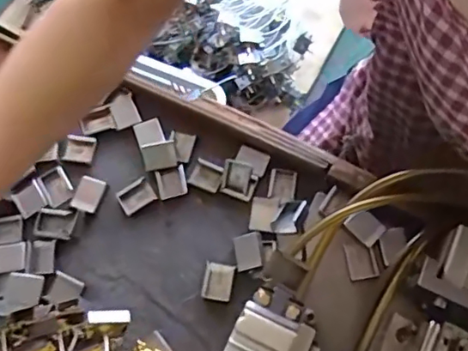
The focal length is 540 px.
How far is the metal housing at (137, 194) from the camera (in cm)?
52.0
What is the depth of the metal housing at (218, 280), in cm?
49.3
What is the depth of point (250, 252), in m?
0.491
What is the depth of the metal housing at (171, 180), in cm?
52.9
